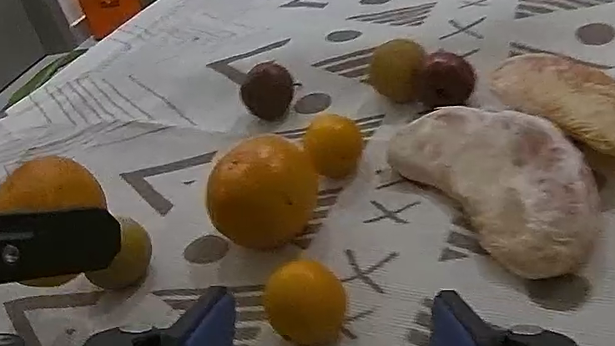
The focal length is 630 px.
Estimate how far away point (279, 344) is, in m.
0.184
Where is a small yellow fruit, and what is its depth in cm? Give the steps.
Location: (301, 299)
Endpoints: (305, 259), (305, 345)
Size in pixels = 345 - 259 = 86 px
Real size ≈ 2.5 cm
Depth = focal length · real size / size in pixels = 630 · 2.5 / 86 = 18.3 cm
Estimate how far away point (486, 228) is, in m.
0.188
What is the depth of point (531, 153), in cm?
19.4
